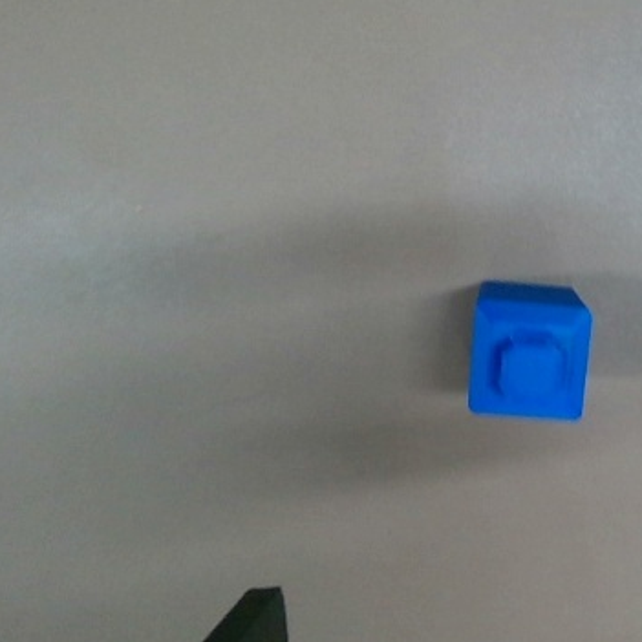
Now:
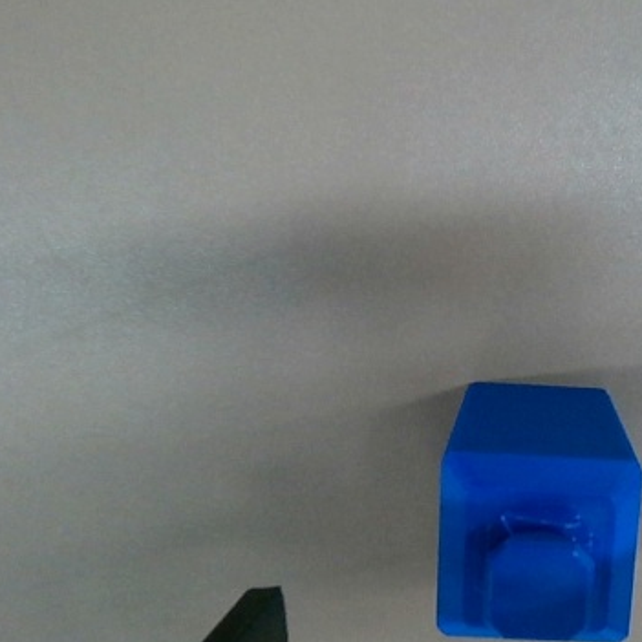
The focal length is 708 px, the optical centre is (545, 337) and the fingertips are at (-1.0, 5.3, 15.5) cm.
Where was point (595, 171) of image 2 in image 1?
[570, 143]
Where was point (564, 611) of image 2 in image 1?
[546, 389]
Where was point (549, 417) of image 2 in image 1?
[537, 294]
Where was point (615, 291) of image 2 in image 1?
[581, 224]
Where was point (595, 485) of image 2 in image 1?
[564, 320]
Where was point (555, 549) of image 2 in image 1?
[543, 351]
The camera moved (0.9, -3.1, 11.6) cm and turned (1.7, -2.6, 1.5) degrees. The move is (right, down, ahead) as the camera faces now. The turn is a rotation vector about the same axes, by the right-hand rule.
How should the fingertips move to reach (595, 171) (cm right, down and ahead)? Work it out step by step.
In image 1: (570, 143)
Lens distortion: small
With the camera's turn undone = (570, 143) rotated by (-1.7, 2.6, -1.5) degrees = (597, 164)
Shift in y = 164 - 171 = -7 px, too small to triangulate
Depth by eye ≈ 21.4 cm
Right of the camera = (x - centre x) * depth / focal length = (595 - 545) * 21.4 / 708 = 1.5 cm
Down from the camera = (y - centre y) * depth / focal length = (171 - 337) * 21.4 / 708 = -5.0 cm
Offset = (right, down, depth) - fingertips = (1.5, -5.0, 21.4) - (-1.0, 5.3, 15.5) = (2.5, -10.3, 5.9) cm
Between the fingers? no
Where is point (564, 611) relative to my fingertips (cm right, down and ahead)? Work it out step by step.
In image 1: (546, 389)
Lens distortion: small
With the camera's turn undone = (546, 389) rotated by (-1.7, 2.6, -1.5) degrees = (580, 410)
Shift in y = 410 - 611 = -201 px
Pixels from centre = 410 - 337 = 73 px
Depth = (focal length * move down - pixels from centre * move ahead) / shift = (708 * (-3.1) - 73 * 11.6) / (-201) = (-2194.8 - 846.8) / (-201) = -3041.6 / (-201) = 15.1 cm
Right of the camera = (x - centre x) * depth / focal length = (564 - 545) * 15.1 / 708 = 0.4 cm
Down from the camera = (y - centre y) * depth / focal length = (611 - 337) * 15.1 / 708 = 5.8 cm
Offset = (right, down, depth) - fingertips = (0.4, 5.8, 15.1) - (-1.0, 5.3, 15.5) = (1.4, 0.5, -0.4) cm
Between the fingers? yes
